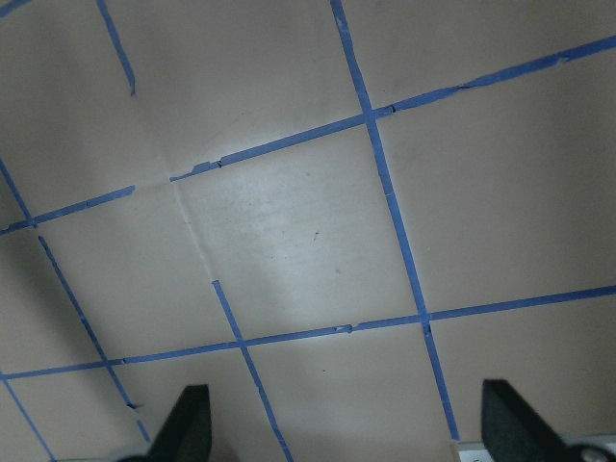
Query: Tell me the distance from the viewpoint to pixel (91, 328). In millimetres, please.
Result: Somewhere near 672 mm.
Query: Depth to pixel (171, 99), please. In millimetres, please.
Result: About 505 mm from the camera.
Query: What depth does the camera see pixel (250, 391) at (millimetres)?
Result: Maybe 638 mm.
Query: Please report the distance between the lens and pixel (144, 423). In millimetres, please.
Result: 721 mm or so.
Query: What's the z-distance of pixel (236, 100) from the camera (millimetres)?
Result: About 487 mm from the camera.
